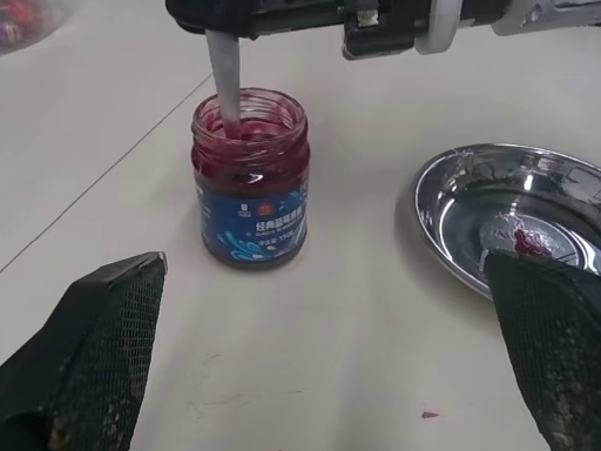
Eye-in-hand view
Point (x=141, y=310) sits 8 cm from the camera.
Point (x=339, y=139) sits 35 cm from the camera.
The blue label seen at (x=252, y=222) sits 22 cm from the camera.
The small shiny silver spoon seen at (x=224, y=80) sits 21 cm from the camera.
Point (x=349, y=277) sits 25 cm from the camera.
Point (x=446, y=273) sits 26 cm from the camera.
